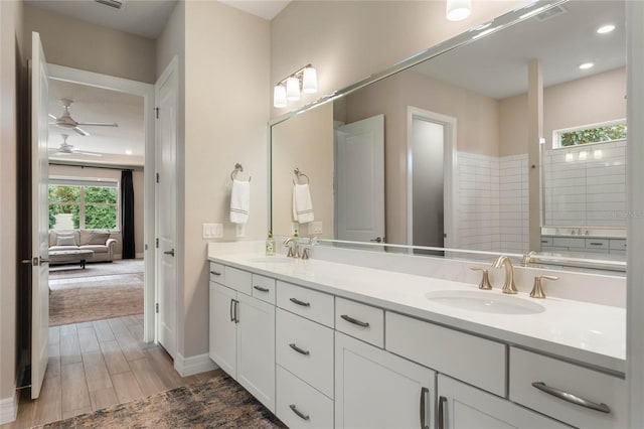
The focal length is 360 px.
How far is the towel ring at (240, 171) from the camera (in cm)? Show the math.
Opposite edges: (230, 176), (251, 176)
Actual size ≈ 16.5 cm
Apparent size = 251 − 230 = 21 px
Depth = focal length × actual size / apparent size = 360 × 16.5 / 21 = 282.9 cm
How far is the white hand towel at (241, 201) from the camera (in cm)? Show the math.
Opposite edges: (240, 180), (239, 224)
Actual size ≈ 33.8 cm
Apparent size = √((240 − 239)² + (224 − 180)²) = 44 px
Depth = focal length × actual size / apparent size = 360 × 33.8 / 44 = 276.5 cm
